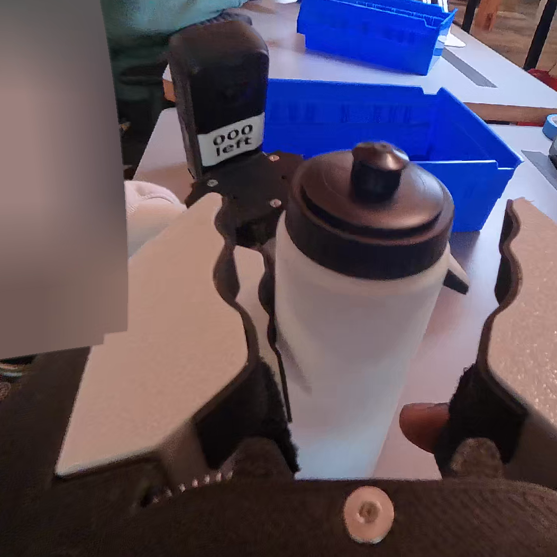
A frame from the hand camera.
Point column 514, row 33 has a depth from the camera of 3.996 m.
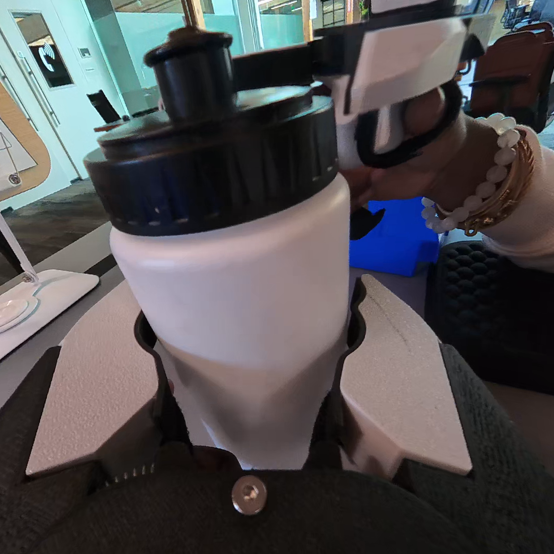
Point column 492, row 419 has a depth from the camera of 0.068 m.
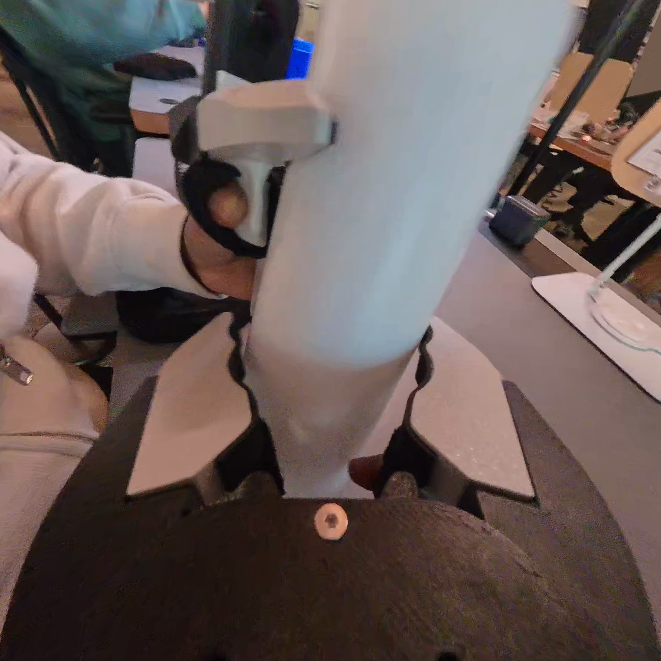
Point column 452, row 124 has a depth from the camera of 0.063 m.
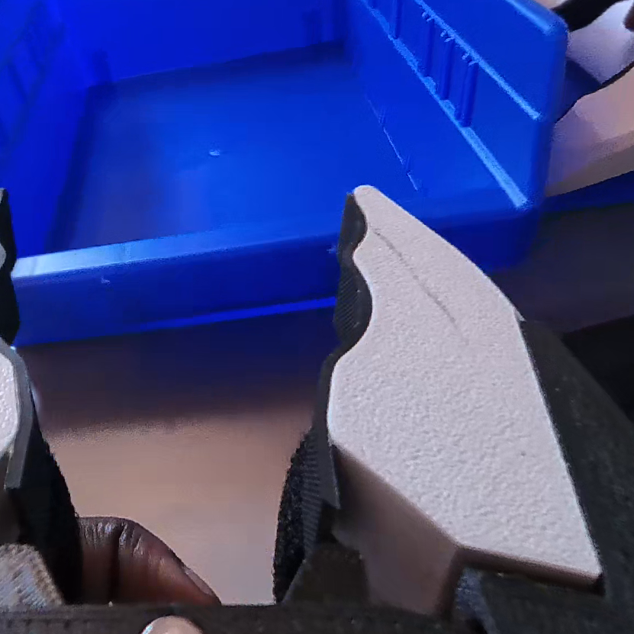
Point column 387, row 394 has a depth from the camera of 0.083 m.
